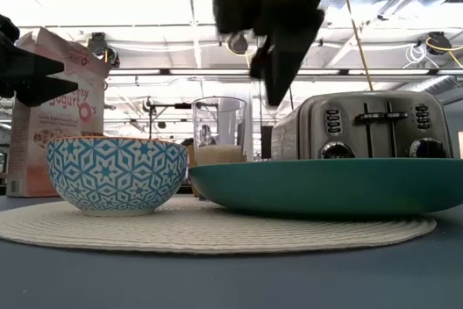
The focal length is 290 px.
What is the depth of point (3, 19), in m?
0.40
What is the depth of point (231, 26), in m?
0.34
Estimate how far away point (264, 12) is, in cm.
27.8
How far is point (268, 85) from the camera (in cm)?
31.9
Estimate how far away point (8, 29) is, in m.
0.42
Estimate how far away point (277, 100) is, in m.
0.31
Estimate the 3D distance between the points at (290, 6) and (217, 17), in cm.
9.7
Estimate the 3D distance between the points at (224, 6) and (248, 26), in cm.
4.7
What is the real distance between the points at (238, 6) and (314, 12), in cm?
8.5
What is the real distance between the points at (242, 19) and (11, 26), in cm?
34.2
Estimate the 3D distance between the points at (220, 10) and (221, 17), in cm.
1.5
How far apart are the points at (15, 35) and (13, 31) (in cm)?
0.9
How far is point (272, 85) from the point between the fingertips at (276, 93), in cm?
3.1
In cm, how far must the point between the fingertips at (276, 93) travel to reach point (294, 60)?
3.7
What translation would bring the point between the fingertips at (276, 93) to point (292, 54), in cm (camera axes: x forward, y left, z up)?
-2.2, -1.0, 3.2
